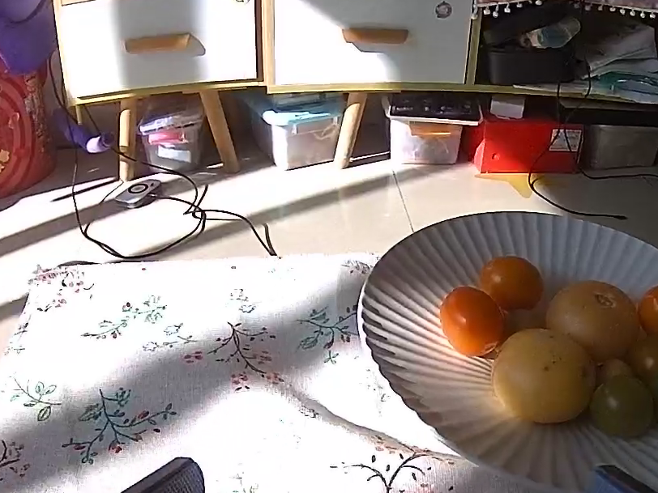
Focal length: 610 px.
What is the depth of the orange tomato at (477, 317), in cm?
30.0
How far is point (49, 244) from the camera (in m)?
0.943
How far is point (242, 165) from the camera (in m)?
1.177
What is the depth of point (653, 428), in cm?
26.5
